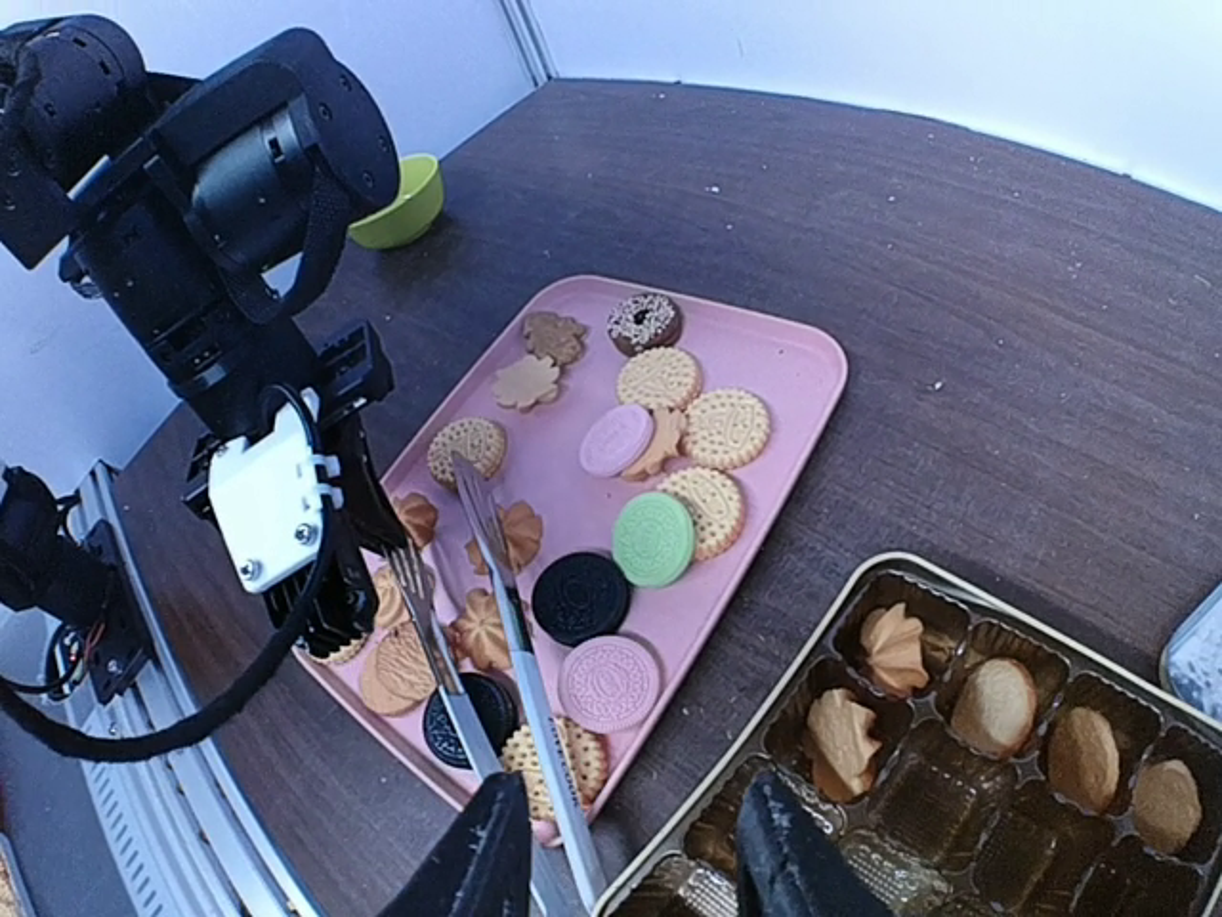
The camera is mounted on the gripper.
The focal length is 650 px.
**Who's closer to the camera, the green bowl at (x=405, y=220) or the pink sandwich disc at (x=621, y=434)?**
the pink sandwich disc

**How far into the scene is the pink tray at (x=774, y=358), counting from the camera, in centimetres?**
roughly 36.0 cm

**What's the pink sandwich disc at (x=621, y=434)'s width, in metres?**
roughly 0.044 m

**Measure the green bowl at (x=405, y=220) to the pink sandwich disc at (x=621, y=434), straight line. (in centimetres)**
roughly 33.6 cm

